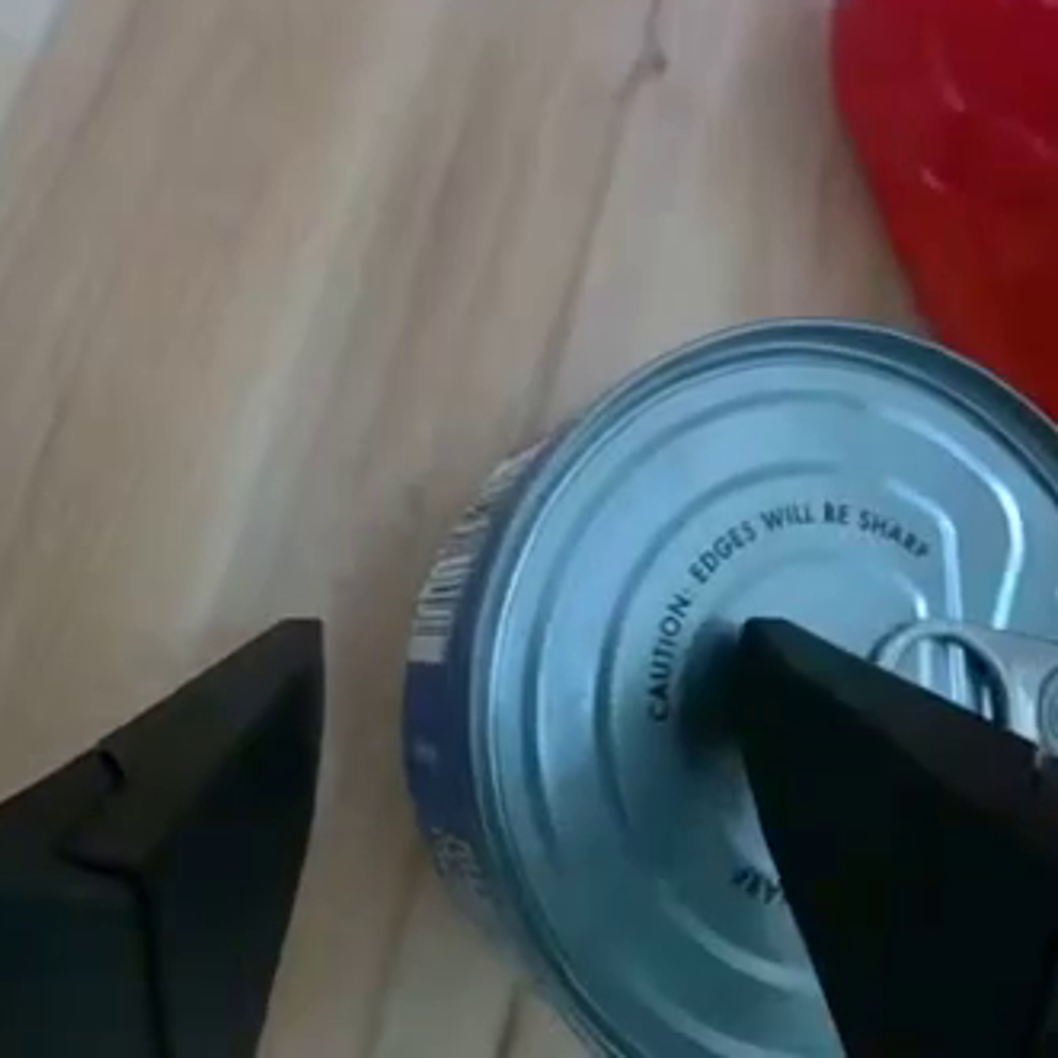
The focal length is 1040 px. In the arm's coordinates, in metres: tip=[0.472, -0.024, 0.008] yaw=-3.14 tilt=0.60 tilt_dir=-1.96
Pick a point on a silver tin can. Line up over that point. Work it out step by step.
Silver tin can: at (688, 548)
Where the gripper would land: (533, 665)
Error right in the picture ≈ 0.014 m
Error up in the picture ≈ 0.012 m
Picture right, in the arm's axes = (cos(yaw), sin(yaw)) = (cos(-3.14), sin(-3.14)) = (-1.000, -0.002)
Picture up, in the arm's axes = (-sin(yaw), cos(yaw)) = (0.002, -1.000)
Move = error right × picture right + error up × picture up = 0.014 × (-1.000, -0.002) + 0.012 × (0.002, -1.000) = (-0.014, -0.012) m
Goal = tip + move = (0.472, -0.024) + (-0.014, -0.012) = (0.458, -0.036) m
Length of the move = √((-0.014)² + (-0.012)²) = 0.018 m
Lined up to begin with (within 0.02 m)? 0.018 < 0.02, so yes
